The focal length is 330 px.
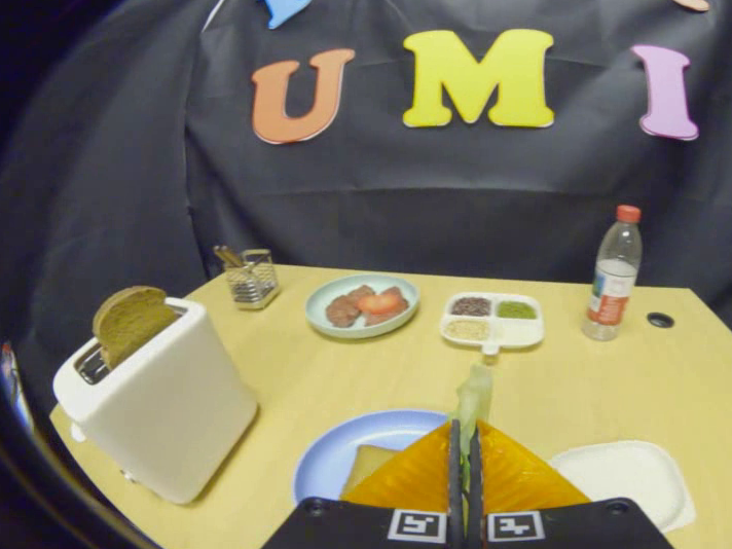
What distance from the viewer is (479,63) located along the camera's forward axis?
0.596 metres

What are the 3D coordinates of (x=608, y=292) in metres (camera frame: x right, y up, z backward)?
(0.336, -0.030, -0.375)

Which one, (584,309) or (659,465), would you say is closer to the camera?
(659,465)

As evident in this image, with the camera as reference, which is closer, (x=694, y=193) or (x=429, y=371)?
(x=429, y=371)

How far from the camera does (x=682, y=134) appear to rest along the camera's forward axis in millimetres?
433

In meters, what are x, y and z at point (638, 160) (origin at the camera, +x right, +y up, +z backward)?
(0.598, 0.320, -0.526)

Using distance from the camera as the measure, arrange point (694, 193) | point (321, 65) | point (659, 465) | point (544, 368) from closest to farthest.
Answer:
point (659, 465), point (544, 368), point (694, 193), point (321, 65)

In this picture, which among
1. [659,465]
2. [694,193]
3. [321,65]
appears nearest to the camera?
[659,465]

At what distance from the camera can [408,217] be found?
0.799m

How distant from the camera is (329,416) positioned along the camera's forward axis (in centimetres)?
36.3

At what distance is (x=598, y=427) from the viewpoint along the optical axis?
0.261 m

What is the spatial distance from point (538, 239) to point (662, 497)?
2.248 ft

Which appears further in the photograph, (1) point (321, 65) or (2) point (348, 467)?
(1) point (321, 65)

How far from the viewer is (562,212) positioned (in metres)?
0.656

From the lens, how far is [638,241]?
0.330 meters

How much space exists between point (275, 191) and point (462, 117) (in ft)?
1.788

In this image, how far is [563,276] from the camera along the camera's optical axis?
2.340ft

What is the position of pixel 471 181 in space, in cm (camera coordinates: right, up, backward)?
(23.3, 25.0, -71.3)

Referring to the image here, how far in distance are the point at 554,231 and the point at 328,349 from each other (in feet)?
1.921

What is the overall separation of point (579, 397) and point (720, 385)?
233 mm

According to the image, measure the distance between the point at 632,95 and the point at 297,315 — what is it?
919 mm

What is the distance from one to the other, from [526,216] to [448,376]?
501mm

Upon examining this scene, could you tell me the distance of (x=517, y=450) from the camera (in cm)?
9.7
